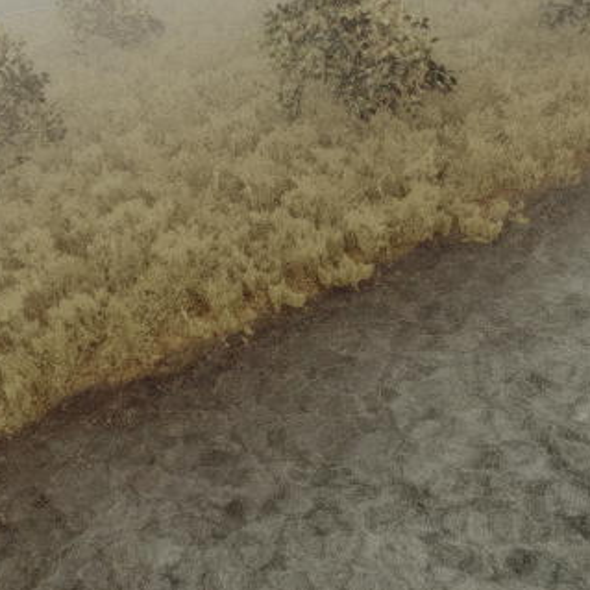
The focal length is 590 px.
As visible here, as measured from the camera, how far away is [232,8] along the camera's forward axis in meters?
16.1

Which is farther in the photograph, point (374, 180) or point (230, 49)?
point (230, 49)

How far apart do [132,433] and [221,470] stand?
908mm

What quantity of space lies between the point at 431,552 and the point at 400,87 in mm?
6848

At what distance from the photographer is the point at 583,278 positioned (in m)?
6.63

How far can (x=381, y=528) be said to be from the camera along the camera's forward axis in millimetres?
4752

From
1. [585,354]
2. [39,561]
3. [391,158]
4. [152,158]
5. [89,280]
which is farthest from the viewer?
[152,158]

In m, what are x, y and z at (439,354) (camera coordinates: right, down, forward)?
(1.30, 0.50, 5.95)

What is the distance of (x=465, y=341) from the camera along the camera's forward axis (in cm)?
606

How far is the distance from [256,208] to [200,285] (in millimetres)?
1793

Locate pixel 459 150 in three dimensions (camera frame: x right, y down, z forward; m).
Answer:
(2.26, -2.08, 8.50)

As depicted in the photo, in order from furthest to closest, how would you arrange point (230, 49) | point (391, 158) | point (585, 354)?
point (230, 49), point (391, 158), point (585, 354)

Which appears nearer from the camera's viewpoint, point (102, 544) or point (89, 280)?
point (102, 544)

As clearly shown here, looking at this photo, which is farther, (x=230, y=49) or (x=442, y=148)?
(x=230, y=49)

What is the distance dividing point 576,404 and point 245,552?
298 centimetres

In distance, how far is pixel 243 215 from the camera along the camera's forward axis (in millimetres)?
7301

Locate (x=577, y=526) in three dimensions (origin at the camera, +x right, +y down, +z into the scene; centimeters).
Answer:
(191, 154, 475)

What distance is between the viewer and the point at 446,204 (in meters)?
7.51

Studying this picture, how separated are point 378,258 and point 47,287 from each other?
388 centimetres

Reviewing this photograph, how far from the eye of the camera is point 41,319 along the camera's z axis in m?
6.62

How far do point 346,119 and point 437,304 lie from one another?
3.93m

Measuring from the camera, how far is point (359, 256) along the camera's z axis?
7.10m

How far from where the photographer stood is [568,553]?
15.1 ft
